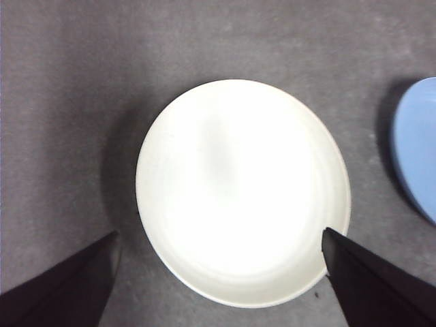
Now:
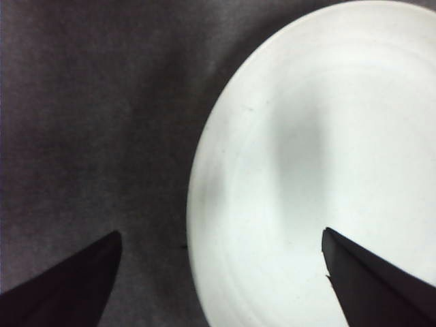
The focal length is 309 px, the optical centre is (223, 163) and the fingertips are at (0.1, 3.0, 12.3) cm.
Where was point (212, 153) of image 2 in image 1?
[149, 163]
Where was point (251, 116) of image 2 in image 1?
[173, 140]
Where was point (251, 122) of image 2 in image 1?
[173, 144]
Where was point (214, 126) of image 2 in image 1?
[149, 144]
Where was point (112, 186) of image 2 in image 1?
[96, 179]
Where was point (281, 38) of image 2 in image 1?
[189, 95]
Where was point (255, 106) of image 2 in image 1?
[174, 134]
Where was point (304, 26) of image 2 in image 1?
[204, 90]
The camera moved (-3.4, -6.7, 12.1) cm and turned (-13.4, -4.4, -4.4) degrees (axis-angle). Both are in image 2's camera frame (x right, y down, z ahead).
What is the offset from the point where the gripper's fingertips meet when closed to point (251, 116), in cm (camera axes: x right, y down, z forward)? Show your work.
Match in image 1: (173, 140)
Lens distortion: small
With the camera's turn undone = (173, 140) rotated by (13.4, 4.4, 4.4) degrees = (200, 62)
Shift in y = 62 - 116 = -54 px
Pixels from centre = 62 - 163 = -101 px
Depth = (focal length · move down - pixels from centre · move ahead) / shift = (309 · (-6.7) - (-101) · 12.1) / (-54) = (-2070.3 - (-1222.1)) / (-54) = -848.2 / (-54) = 15.7 cm
Right of the camera = (x - centre x) · depth / focal length = (251 - 223) · 15.7 / 309 = 1.4 cm
Down from the camera = (y - centre y) · depth / focal length = (116 - 163) · 15.7 / 309 = -2.4 cm
From the fingertips = (right, down, depth) - fingertips = (1.4, -2.4, 15.7) - (0.1, 3.0, 12.3) = (1.3, -5.4, 3.4) cm
Between the fingers? no
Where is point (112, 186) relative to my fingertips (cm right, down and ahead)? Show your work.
Match in image 1: (96, 179)
Lens distortion: small
With the camera's turn undone = (96, 179) rotated by (13.4, 4.4, 4.4) degrees = (123, 98)
Shift in y = 98 - 186 = -88 px
Pixels from centre = 98 - 163 = -65 px
Depth = (focal length · move down - pixels from centre · move ahead) / shift = (309 · (-6.7) - (-65) · 12.1) / (-88) = (-2070.3 - (-786.5)) / (-88) = -1283.8 / (-88) = 14.6 cm
Right of the camera = (x - centre x) · depth / focal length = (112 - 223) · 14.6 / 309 = -5.2 cm
Down from the camera = (y - centre y) · depth / focal length = (186 - 163) · 14.6 / 309 = 1.1 cm
From the fingertips = (right, down, depth) - fingertips = (-5.2, 1.1, 14.6) - (0.1, 3.0, 12.3) = (-5.3, -1.9, 2.3) cm
Between the fingers? no
